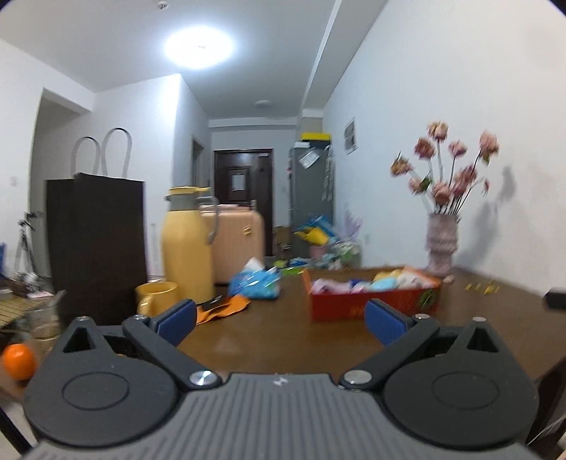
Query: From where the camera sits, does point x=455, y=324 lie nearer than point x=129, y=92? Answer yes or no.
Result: Yes
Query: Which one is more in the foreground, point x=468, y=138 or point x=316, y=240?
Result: Point x=468, y=138
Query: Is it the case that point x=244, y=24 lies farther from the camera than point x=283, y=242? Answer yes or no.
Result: No
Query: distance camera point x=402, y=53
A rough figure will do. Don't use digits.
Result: One hundred twenty-eight centimetres
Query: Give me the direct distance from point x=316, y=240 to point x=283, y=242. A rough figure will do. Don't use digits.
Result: One hundred eighty-one centimetres
